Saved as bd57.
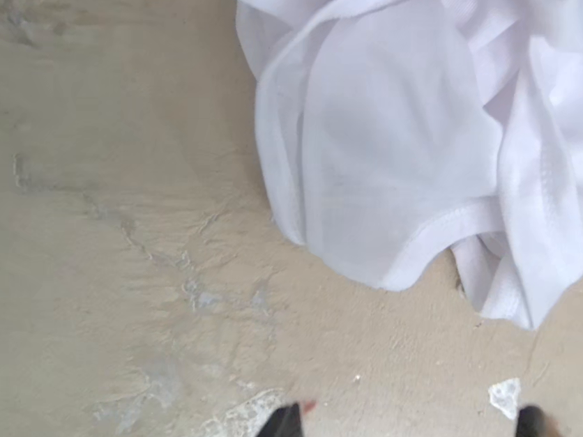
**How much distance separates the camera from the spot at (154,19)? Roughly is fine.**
~23 centimetres.

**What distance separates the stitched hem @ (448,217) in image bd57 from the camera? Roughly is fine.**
~18 centimetres.

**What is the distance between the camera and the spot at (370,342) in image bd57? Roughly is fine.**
~22 centimetres.

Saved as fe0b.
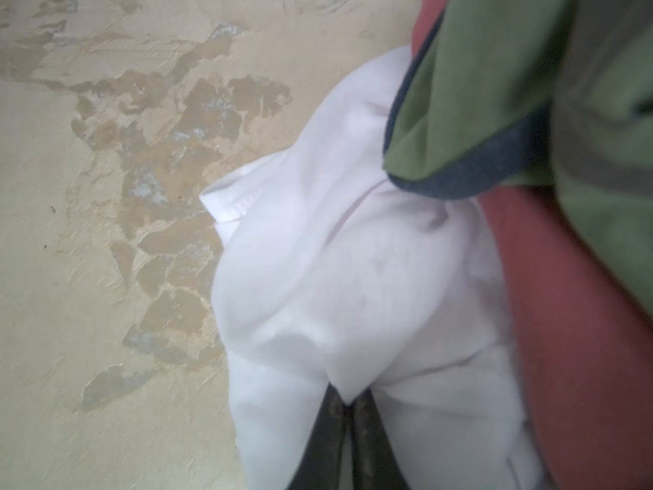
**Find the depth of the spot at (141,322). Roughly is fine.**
~14 centimetres.

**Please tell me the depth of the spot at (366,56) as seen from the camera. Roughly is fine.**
~16 centimetres.

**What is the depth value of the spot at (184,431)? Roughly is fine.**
~12 centimetres.

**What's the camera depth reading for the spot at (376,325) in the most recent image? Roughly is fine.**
~8 centimetres.

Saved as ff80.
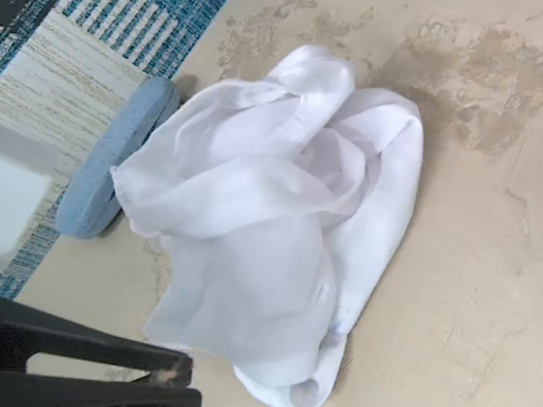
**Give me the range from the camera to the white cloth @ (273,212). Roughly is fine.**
~29 centimetres.

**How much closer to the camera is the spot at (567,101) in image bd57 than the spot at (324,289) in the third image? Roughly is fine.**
15 centimetres.

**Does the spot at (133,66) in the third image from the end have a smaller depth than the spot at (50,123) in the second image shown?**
No.

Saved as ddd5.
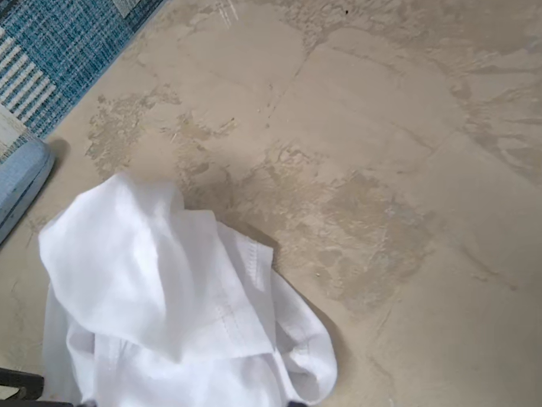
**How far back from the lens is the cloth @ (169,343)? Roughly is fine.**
~21 centimetres.

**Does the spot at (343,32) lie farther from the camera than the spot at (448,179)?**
Yes.

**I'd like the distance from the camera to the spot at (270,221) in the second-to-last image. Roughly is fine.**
~31 centimetres.

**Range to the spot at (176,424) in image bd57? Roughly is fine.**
~23 centimetres.

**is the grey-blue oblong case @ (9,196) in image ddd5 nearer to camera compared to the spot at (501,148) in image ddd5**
No.

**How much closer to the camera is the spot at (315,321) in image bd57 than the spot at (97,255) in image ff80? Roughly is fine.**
34 centimetres.

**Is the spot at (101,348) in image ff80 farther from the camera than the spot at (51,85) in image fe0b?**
Yes.

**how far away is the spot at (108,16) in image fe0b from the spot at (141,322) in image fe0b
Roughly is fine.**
~19 centimetres.

